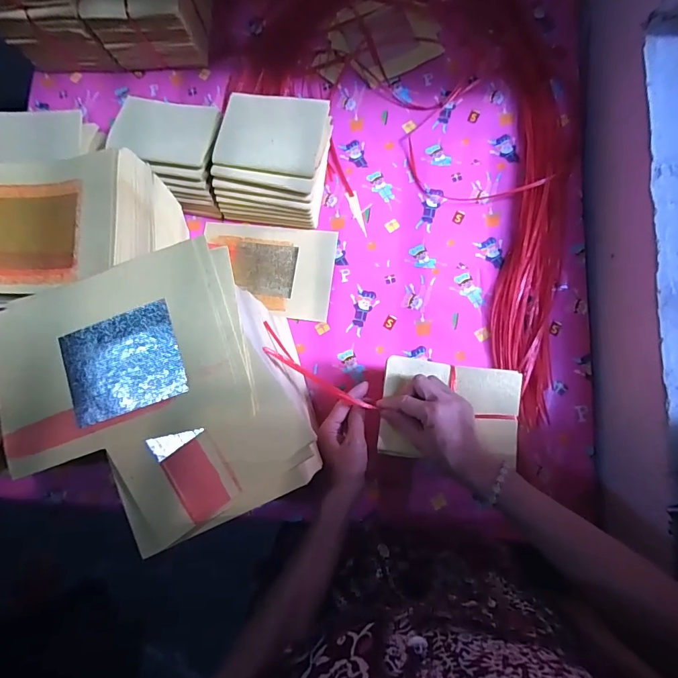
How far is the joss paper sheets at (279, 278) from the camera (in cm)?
67.5
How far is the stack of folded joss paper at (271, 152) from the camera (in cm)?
64.8
